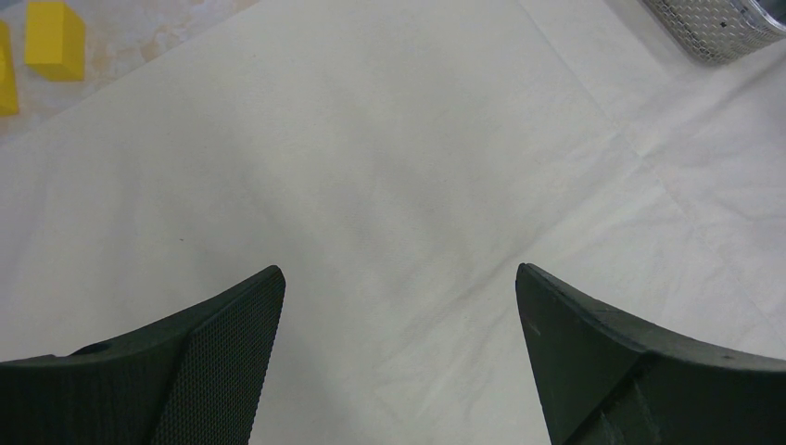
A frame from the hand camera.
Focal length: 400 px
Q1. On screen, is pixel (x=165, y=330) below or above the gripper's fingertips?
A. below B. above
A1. A

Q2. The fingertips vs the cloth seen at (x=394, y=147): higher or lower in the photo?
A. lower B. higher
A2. A

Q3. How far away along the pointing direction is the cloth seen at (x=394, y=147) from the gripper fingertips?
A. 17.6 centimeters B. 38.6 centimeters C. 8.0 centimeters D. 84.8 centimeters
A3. A

